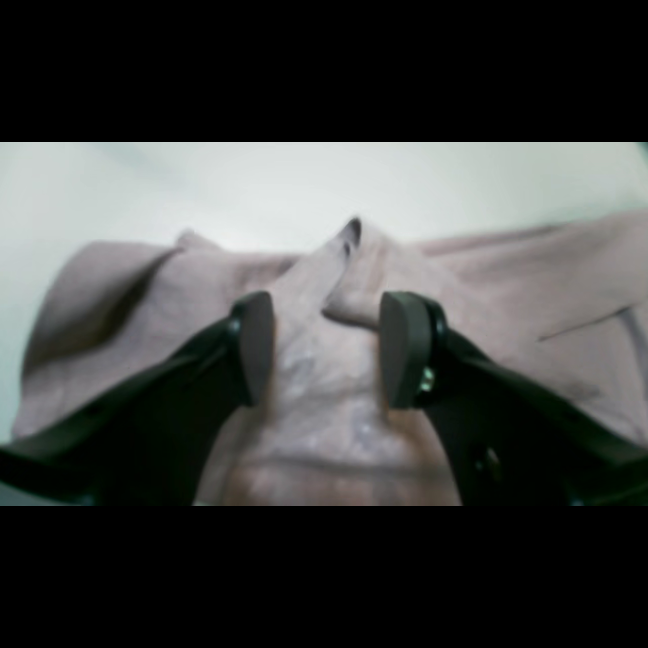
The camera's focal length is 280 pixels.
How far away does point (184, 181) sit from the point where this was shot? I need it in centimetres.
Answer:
Around 17.6 centimetres.
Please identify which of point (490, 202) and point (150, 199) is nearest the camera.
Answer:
Point (150, 199), it seems.
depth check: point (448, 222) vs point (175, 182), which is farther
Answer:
Probably point (448, 222).
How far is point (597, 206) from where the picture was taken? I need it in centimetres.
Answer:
26.1 centimetres, roughly.
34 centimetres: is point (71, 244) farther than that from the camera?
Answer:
no
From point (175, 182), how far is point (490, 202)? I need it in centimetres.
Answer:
~24.1 centimetres
